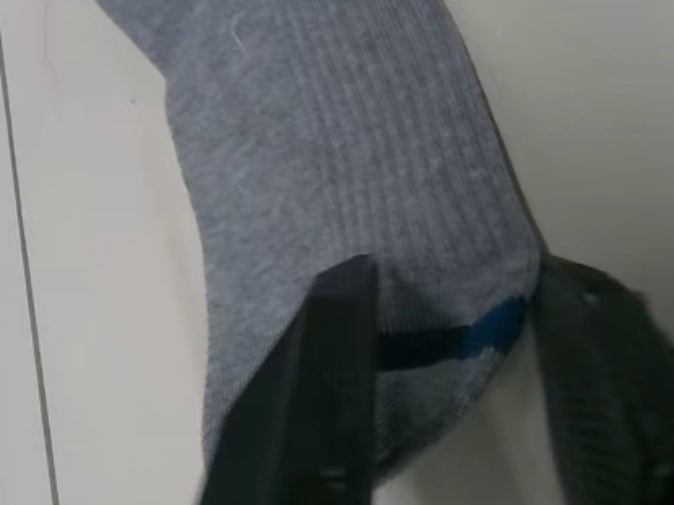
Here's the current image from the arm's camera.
camera depth of the spot at column 613, row 416 (centimeters): 6.4
the spot at column 366, row 149 distance from lens (centimeters): 10.6
depth reading for the spot at column 571, row 185 (centimeters): 9.2
the spot at column 671, row 230 camera depth (centimeters): 8.4
the spot at column 412, row 49 camera depth (centimeters): 10.4
range to the spot at column 507, row 421 (centimeters): 9.2
